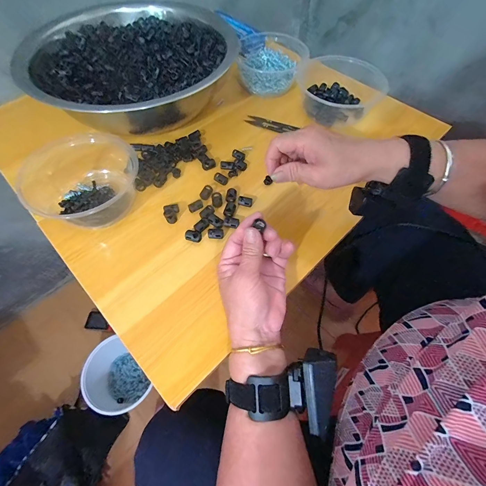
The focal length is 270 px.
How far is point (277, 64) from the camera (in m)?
0.473
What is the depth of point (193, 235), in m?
0.340
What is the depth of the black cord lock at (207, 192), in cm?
38.1
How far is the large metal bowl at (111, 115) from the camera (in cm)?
45.3
